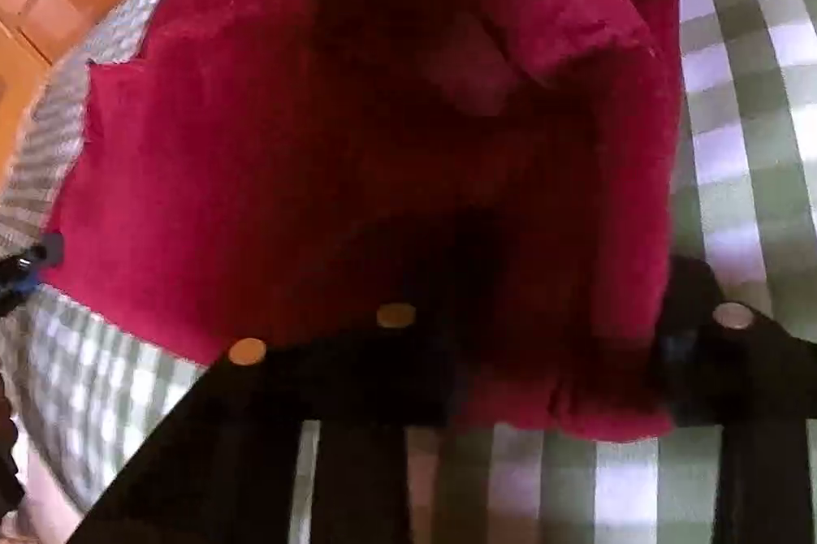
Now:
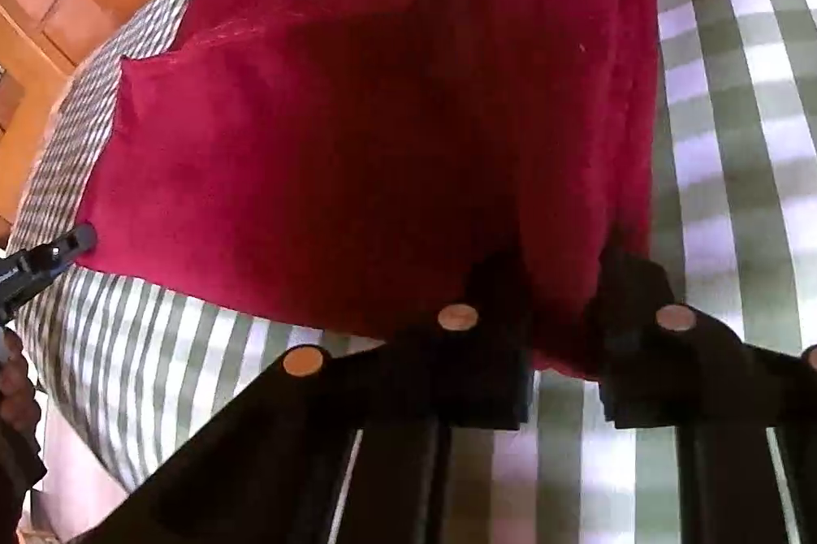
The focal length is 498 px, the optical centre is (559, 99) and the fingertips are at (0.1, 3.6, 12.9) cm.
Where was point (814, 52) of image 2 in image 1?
out of view
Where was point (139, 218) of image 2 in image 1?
[105, 237]
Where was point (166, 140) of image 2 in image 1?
[132, 152]
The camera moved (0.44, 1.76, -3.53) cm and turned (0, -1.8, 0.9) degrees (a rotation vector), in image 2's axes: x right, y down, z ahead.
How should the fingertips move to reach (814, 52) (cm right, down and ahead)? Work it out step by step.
Same point in image 1: out of view, so can't triangulate
Depth ≈ 14.7 cm
Right of the camera ≈ 8.3 cm
Down from the camera ≈ -1.5 cm
Offset = (right, down, depth) - fingertips = (8.3, -1.5, 14.7) - (0.1, 3.6, 12.9) = (8.2, -5.1, 1.8) cm
Is that point where the fingertips would close? no
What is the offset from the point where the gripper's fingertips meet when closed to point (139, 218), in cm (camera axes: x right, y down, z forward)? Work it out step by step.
Same point in image 1: (105, 237)
Lens distortion: too large to triangulate
Depth ≈ 20.6 cm
Right of the camera ≈ -24.5 cm
Down from the camera ≈ 7.0 cm
Offset = (right, down, depth) - fingertips = (-24.5, 7.0, 20.6) - (0.1, 3.6, 12.9) = (-24.6, 3.4, 7.7) cm
Is that point where the fingertips would close? no
